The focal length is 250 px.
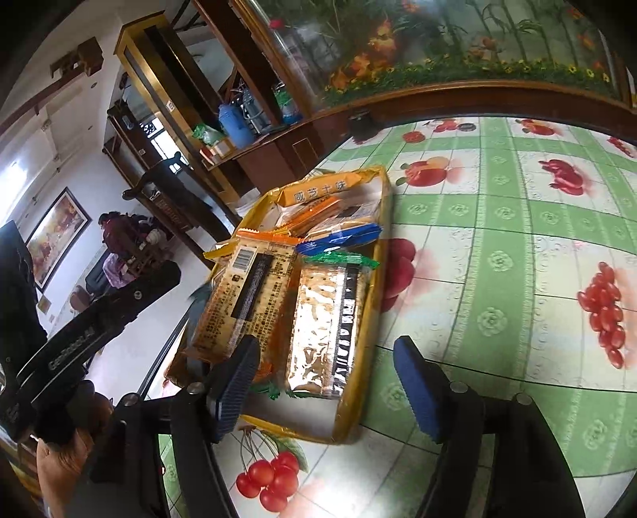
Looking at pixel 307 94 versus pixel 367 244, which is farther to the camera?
pixel 307 94

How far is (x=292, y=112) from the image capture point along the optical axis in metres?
1.210

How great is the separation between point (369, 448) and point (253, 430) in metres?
0.096

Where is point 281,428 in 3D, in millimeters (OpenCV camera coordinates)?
(-25, 91, 122)

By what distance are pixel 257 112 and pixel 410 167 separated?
1.402m

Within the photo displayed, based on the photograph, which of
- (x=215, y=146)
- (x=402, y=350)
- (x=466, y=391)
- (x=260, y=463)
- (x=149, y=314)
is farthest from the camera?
(x=149, y=314)

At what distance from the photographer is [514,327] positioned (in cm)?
12.7

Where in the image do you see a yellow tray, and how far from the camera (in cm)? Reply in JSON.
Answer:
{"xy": [358, 391], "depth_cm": 13.2}

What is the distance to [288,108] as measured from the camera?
3.923ft

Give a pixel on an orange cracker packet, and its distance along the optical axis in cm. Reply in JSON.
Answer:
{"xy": [247, 295], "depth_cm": 17.0}

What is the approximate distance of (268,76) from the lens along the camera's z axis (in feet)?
3.665

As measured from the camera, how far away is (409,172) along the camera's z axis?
1.013ft

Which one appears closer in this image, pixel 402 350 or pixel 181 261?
pixel 402 350

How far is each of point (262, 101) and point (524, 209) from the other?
1505 mm

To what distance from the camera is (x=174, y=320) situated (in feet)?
6.057

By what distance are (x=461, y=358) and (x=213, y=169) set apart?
211.4cm

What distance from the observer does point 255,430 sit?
162 millimetres

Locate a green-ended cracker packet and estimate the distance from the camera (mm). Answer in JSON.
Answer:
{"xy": [327, 327], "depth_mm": 154}

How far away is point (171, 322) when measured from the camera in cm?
184.9

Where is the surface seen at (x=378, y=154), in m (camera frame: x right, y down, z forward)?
(0.096, -0.211, 0.391)
